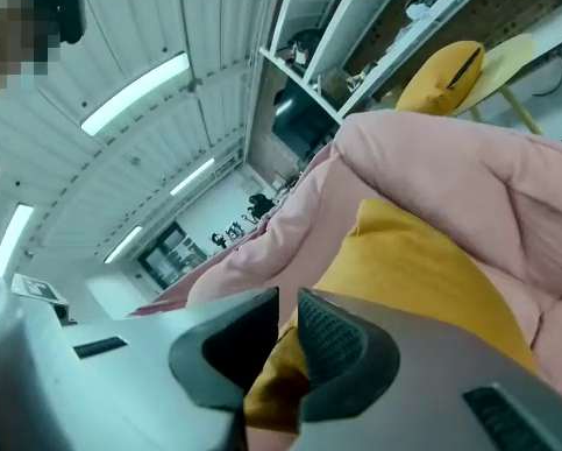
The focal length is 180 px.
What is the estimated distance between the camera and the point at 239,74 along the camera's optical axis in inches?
84.08

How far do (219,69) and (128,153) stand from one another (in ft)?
6.291

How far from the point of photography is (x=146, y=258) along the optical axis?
4.141 meters

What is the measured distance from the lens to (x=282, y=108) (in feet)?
6.535

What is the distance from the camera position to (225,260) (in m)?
0.252

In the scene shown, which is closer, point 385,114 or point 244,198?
point 385,114

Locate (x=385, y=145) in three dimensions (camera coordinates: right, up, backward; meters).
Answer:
(0.179, 0.134, -0.252)

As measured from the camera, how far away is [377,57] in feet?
3.487

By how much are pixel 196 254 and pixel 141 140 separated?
3069 mm

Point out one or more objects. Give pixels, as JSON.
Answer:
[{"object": "yellow cushion", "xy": [428, 270]}]

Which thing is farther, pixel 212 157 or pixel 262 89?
pixel 212 157

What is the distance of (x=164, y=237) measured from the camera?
4.328 m

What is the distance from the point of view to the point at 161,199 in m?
3.648

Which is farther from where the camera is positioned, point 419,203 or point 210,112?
point 210,112

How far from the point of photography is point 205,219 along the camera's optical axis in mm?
4594

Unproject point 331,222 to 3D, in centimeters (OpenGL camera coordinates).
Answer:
(7.1, 0.4, -24.2)

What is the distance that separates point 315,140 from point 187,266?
4.254m

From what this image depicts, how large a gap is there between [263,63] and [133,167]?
2752 millimetres
